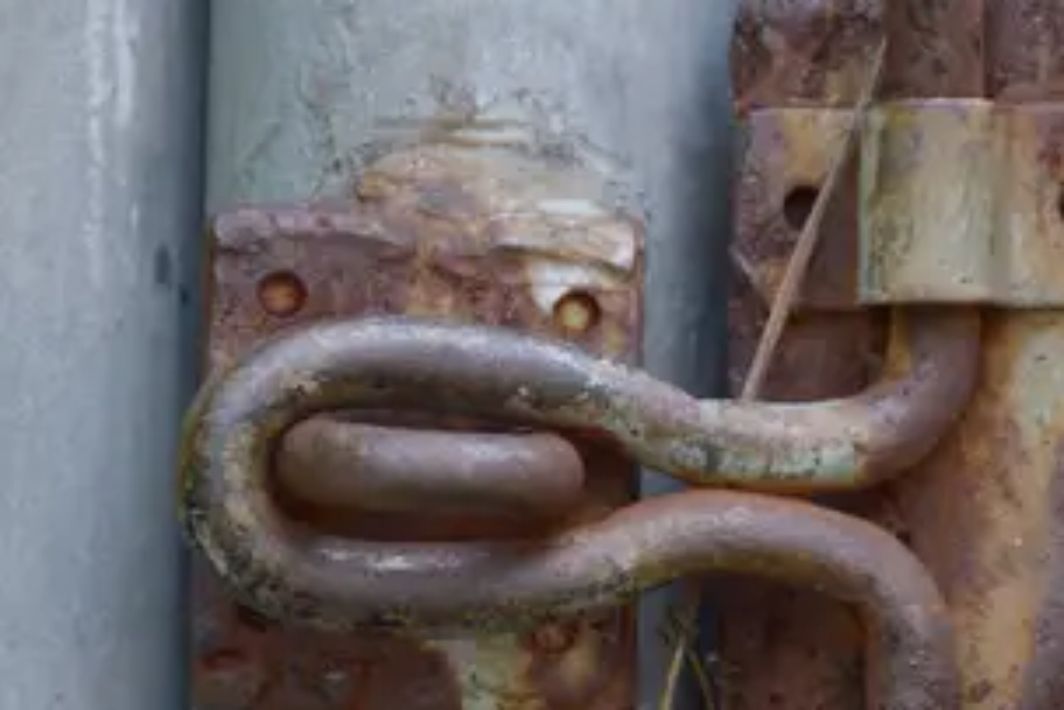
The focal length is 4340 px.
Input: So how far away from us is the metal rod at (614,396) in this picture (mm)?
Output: 465 mm.
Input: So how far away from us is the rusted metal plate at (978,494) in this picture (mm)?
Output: 489 mm.
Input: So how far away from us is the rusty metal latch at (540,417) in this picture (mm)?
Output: 462 mm.
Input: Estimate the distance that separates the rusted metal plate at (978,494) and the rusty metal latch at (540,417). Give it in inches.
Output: 2.2 in.
